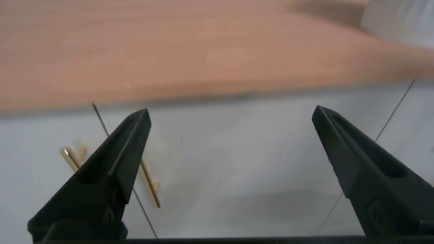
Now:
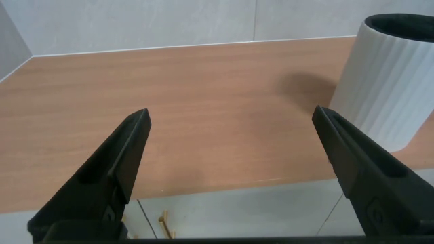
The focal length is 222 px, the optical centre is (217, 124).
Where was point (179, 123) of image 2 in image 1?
[165, 30]
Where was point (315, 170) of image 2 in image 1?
[360, 64]
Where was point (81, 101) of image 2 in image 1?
[43, 19]
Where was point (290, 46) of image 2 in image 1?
out of view
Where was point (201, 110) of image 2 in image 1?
[194, 23]
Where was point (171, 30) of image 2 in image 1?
out of view
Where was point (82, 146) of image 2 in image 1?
[27, 47]
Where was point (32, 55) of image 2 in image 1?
out of view
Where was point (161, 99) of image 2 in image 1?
[144, 16]
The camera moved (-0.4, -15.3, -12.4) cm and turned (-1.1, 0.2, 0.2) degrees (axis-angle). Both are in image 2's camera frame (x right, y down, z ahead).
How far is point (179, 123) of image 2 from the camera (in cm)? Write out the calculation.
In image 1: (165, 30)
Lens distortion: small
Corrected for the turn = (165, 30) rotated by (1.1, -0.2, -0.2) degrees = (163, 25)
Shift in y = 25 − 123 = -98 px
Pixels from centre = 25 − 124 = -99 px
Depth = (focal length × move down − pixels from centre × move ahead) ÷ shift = (222 × (-15.3) − (-99) × (-12.4)) ÷ (-98) = (-3396.6 − 1227.6) ÷ (-98) = -4624.2 ÷ (-98) = 47.2 cm
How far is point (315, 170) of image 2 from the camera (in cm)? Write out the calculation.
In image 1: (360, 64)
Lens distortion: small
Corrected for the turn = (360, 64) rotated by (1.1, -0.2, -0.2) degrees = (359, 59)
Shift in y = 59 − 170 = -111 px
Pixels from centre = 59 − 124 = -65 px
Depth = (focal length × move down − pixels from centre × move ahead) ÷ shift = (222 × (-15.3) − (-65) × (-12.4)) ÷ (-111) = (-3396.6 − 806) ÷ (-111) = -4202.6 ÷ (-111) = 37.9 cm
